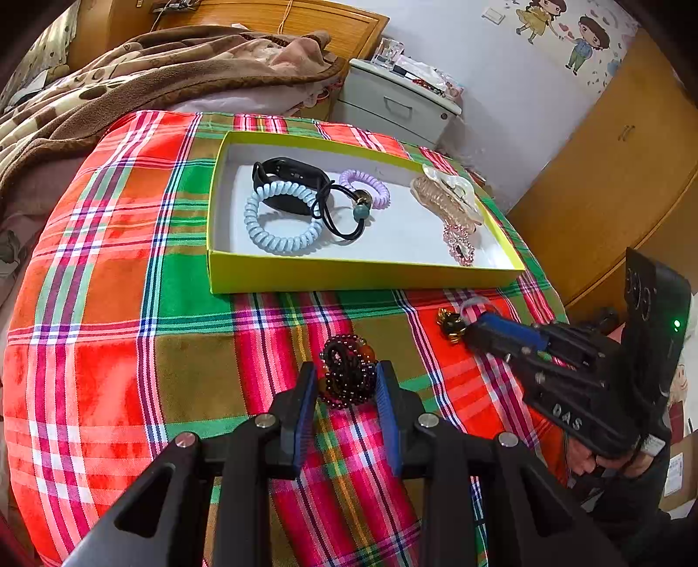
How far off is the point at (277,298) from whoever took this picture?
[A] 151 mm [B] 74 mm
A
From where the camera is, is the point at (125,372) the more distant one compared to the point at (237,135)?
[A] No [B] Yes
A
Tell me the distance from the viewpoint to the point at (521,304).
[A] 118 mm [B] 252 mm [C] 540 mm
B
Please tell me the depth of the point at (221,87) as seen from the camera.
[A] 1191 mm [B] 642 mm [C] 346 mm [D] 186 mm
C
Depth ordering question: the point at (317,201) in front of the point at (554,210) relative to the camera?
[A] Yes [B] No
A
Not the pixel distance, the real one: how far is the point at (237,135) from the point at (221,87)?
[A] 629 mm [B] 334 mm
B
